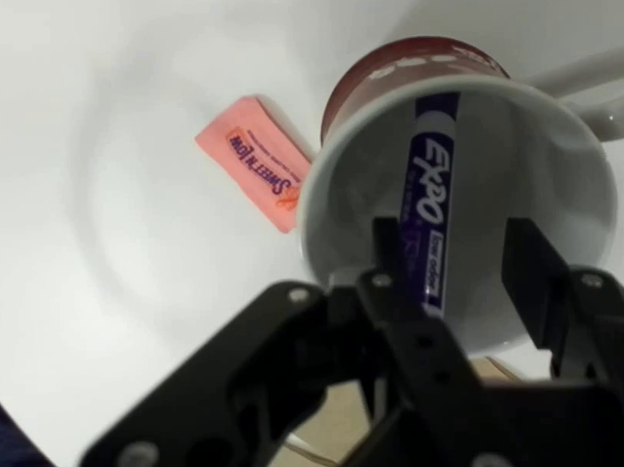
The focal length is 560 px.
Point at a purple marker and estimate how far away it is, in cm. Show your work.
Position in the image: (424, 215)
Edges: (402, 200), (449, 204)
Size in pixels = √((449 − 402)² + (204 − 200)²) = 47 px
Physical size ≈ 1.5 cm
Depth = focal length × physical size / size in pixels = 560 × 1.5 / 47 = 17.9 cm
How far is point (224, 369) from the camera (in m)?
0.096
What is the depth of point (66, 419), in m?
0.323
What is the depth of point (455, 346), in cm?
9.7
